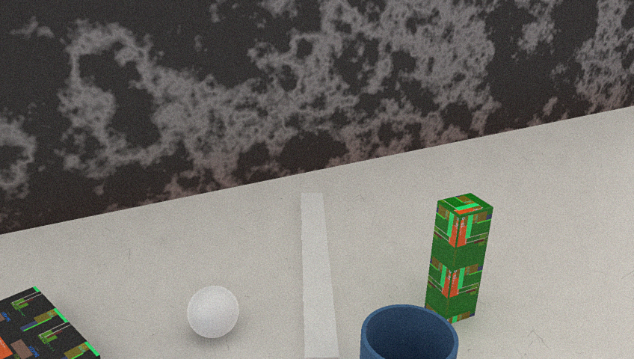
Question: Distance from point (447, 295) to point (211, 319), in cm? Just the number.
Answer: 19.8

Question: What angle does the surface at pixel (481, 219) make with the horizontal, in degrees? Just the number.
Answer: 90

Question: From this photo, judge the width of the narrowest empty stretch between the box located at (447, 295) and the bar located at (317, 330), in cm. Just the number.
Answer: 8.3

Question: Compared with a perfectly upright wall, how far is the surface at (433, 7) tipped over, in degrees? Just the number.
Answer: 0

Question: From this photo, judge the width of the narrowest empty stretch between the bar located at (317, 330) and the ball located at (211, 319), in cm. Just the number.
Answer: 5.7

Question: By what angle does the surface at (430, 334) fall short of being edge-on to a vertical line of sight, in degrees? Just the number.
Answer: 1

